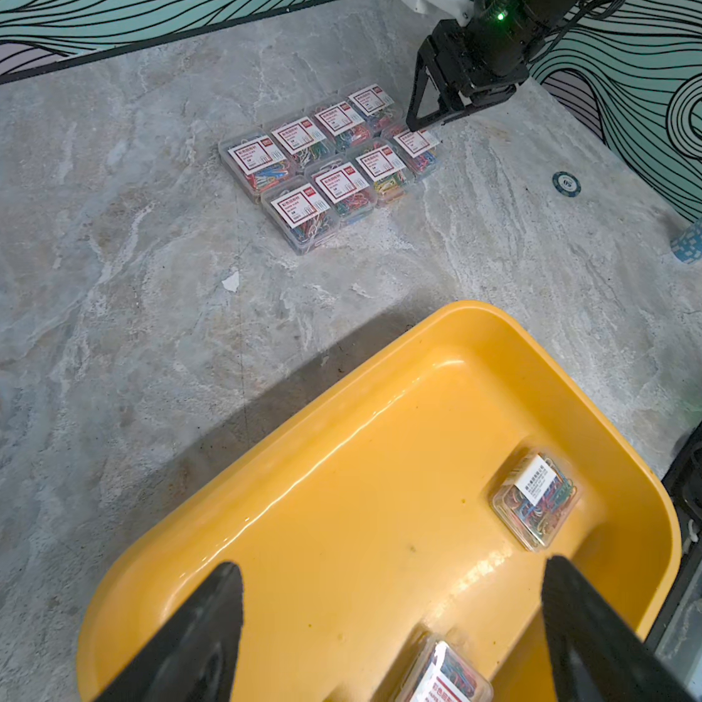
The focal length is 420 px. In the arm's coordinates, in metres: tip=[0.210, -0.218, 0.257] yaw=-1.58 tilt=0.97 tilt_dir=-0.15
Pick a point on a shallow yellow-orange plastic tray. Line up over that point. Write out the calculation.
Shallow yellow-orange plastic tray: at (351, 517)
Where the gripper would land: (321, 573)
Gap right in the image ≈ 0.021 m
Gap up in the image ≈ 0.035 m
Image right, in the arm's axes = (cos(yaw), sin(yaw)) = (cos(-1.58), sin(-1.58)) = (-0.009, -1.000)
Image up, in the arm's axes = (-sin(yaw), cos(yaw)) = (1.000, -0.009)
Move = gap right * image right + gap up * image up = 0.021 * (-0.009, -1.000) + 0.035 * (1.000, -0.009) = (0.035, -0.021) m
Target = tip + move = (0.210, -0.218) + (0.035, -0.021) = (0.245, -0.239) m
Distance to move = sqrt(0.035^2 + (-0.021)^2) = 0.041 m
Lined up to begin with (within 0.02 m)? 0.041 >= 0.02, so no
